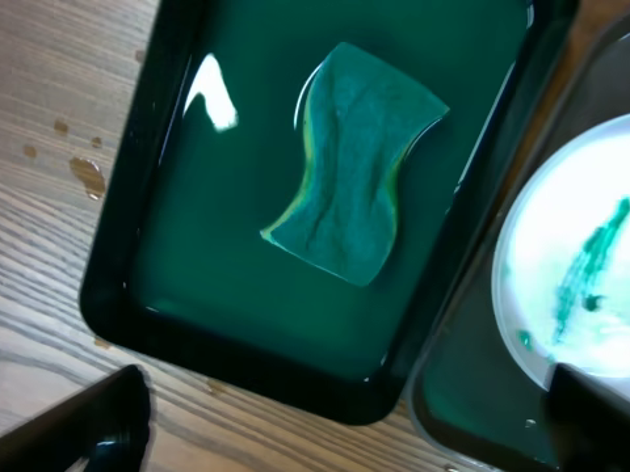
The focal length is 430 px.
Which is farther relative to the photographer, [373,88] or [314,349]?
[314,349]

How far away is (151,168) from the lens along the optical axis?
25.3cm

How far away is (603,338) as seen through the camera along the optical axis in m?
0.259

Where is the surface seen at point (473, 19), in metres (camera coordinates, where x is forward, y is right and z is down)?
(0.228, 0.087, -0.120)

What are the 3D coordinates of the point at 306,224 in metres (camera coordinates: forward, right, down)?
(0.230, -0.004, -0.006)

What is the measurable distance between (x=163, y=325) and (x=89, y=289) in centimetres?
5.1

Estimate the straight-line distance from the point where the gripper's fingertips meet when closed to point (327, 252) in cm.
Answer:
14.0

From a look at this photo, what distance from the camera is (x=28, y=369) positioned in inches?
11.54

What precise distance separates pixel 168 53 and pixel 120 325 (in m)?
0.155

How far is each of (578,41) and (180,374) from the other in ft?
1.048

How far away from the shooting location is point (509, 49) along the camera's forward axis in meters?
0.229

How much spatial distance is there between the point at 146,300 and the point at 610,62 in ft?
1.022

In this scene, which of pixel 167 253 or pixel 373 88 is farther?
pixel 167 253

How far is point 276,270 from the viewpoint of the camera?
10.47 inches

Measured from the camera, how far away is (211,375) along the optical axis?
247mm

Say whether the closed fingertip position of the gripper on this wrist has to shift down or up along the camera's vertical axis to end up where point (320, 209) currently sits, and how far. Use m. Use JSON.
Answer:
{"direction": "up", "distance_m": 0.048}

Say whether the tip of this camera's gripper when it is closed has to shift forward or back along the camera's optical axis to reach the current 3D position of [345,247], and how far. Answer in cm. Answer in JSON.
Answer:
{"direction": "forward", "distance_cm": 13.7}

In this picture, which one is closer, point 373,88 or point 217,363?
point 373,88

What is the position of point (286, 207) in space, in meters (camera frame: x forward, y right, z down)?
(0.258, -0.016, -0.017)

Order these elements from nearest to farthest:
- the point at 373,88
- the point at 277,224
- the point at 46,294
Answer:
the point at 373,88 < the point at 277,224 < the point at 46,294

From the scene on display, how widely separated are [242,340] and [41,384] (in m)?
0.140

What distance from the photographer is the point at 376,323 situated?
26.8cm

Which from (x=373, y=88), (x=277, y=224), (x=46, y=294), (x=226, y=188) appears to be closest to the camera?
(x=373, y=88)

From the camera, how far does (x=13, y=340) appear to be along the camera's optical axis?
28.9 centimetres

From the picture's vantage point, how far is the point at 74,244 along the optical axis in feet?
0.894

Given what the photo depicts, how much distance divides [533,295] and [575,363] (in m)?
0.058

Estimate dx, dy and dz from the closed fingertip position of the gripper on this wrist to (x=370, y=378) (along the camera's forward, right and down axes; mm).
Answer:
(179, 30, 58)
